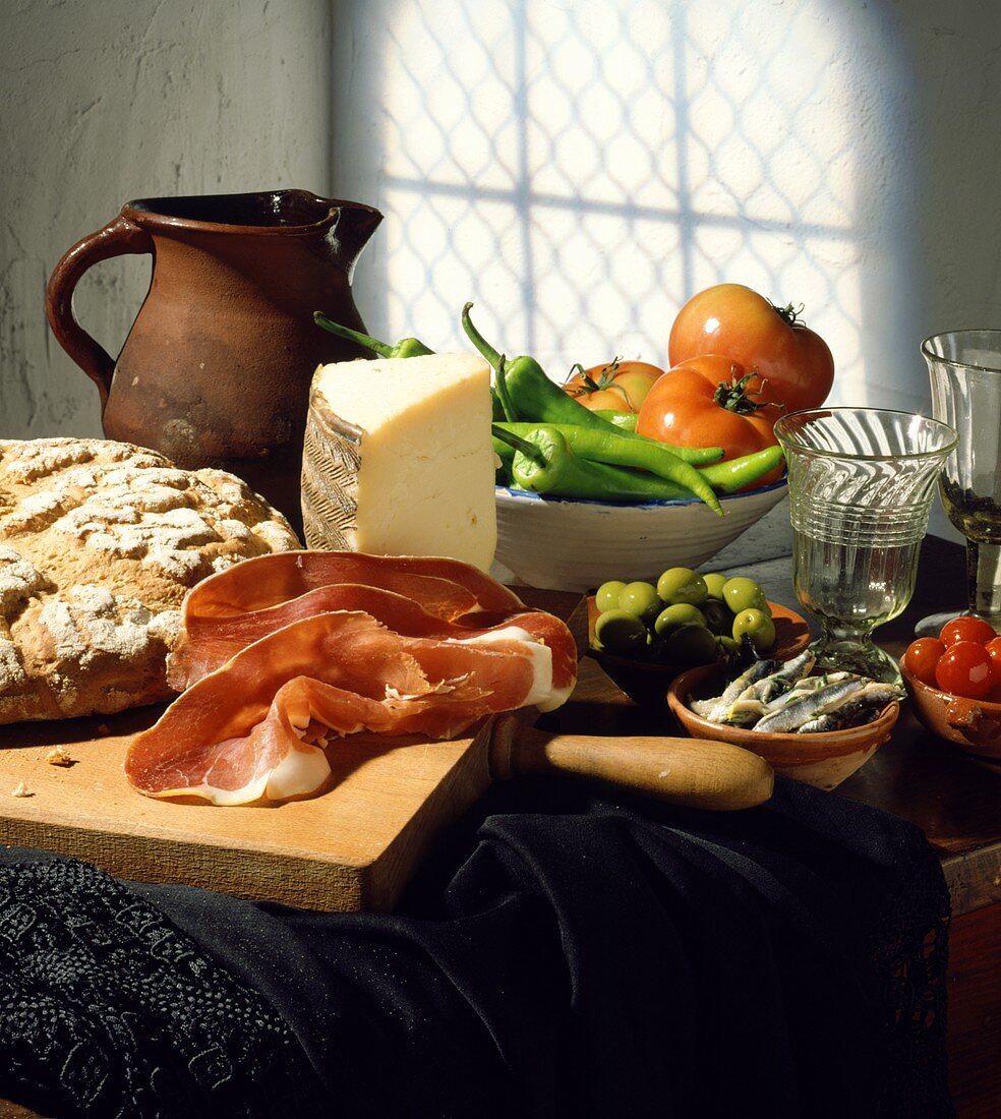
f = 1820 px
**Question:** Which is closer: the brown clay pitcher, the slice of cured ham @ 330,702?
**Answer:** The slice of cured ham.

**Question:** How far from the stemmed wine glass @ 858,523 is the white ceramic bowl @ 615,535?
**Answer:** 0.150 metres.

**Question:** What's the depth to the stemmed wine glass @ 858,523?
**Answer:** 0.807 metres.

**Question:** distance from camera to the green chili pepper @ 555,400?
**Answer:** 1.009 metres.

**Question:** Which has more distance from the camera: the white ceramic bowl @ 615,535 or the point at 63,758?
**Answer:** The white ceramic bowl @ 615,535.

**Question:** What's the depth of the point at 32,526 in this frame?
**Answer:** 0.802 metres.

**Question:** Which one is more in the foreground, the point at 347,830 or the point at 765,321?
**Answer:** The point at 347,830.

